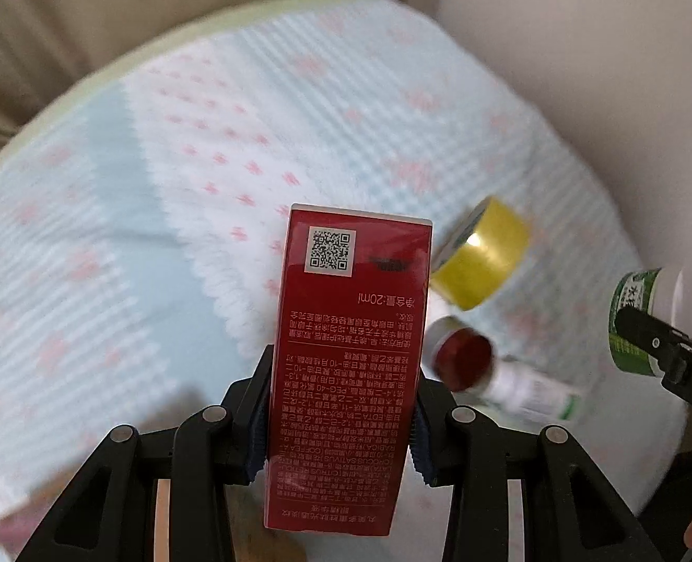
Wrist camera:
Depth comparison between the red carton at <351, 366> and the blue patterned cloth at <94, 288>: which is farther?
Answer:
The blue patterned cloth
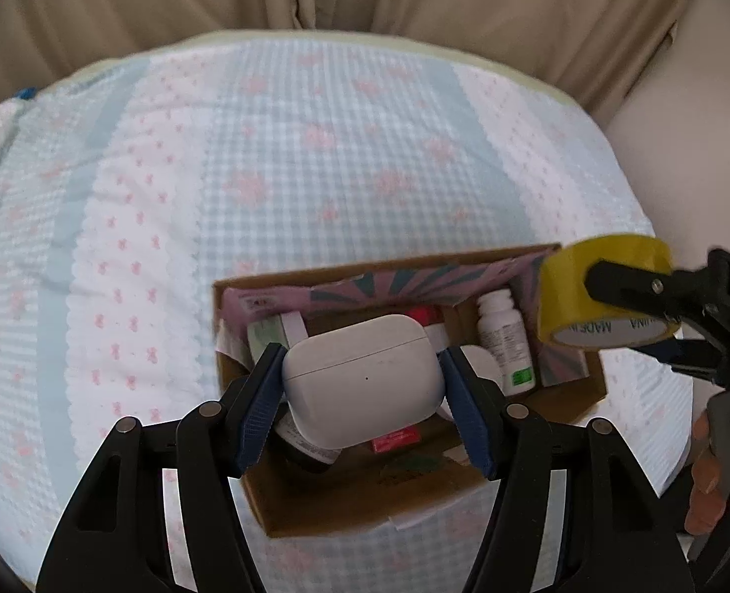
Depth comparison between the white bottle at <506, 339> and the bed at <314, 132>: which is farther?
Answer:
The bed
